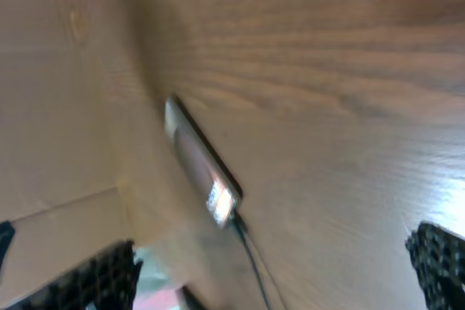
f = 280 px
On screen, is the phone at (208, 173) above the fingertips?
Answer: yes
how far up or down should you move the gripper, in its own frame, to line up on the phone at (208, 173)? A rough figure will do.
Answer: 0.08m down
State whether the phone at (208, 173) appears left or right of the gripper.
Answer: left
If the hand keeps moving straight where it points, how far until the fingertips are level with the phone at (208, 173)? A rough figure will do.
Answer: 0.20m
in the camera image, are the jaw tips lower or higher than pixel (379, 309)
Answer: higher
